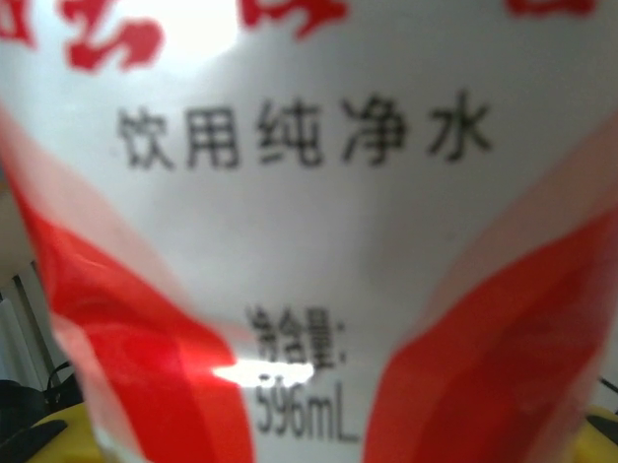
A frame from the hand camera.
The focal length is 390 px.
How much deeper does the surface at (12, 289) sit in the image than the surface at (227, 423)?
48.0 cm
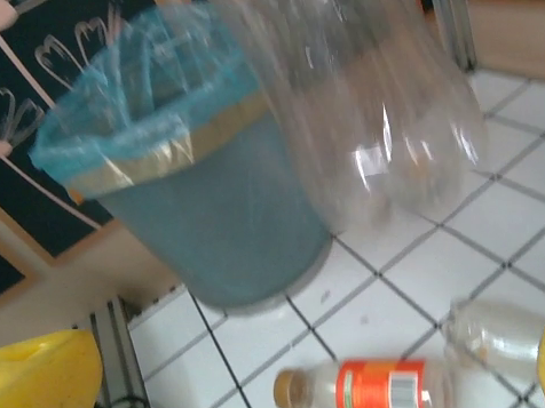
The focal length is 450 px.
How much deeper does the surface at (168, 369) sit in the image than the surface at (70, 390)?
47.9 cm
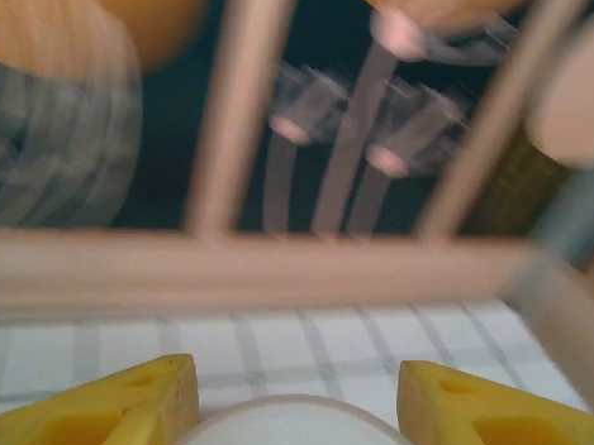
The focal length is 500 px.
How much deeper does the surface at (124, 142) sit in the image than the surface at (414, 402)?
45.2 cm
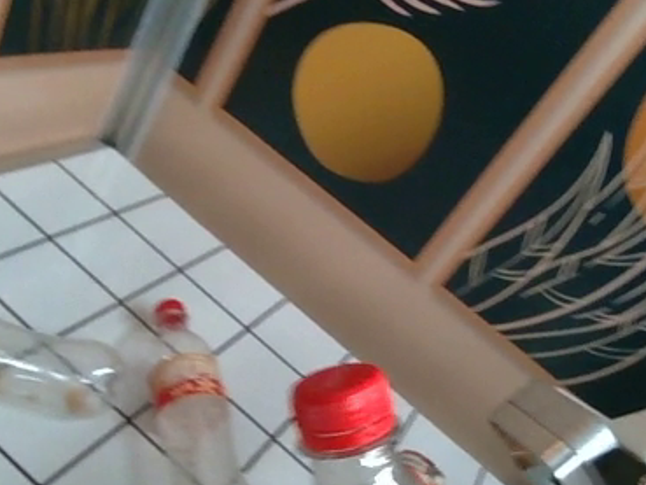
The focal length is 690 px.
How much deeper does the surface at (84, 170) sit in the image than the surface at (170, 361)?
23.1 cm
